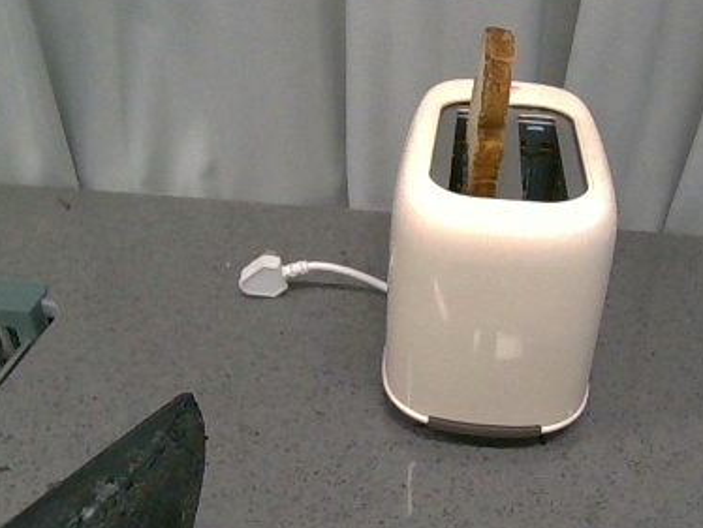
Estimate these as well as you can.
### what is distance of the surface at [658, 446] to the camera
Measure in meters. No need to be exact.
0.46 meters

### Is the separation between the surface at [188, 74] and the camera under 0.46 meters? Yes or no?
no

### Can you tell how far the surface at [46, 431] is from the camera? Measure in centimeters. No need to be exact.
50 centimeters

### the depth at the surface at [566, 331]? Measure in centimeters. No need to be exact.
42 centimeters

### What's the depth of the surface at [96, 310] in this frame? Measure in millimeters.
610 millimeters

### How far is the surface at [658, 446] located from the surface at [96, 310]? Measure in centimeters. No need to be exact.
43 centimeters

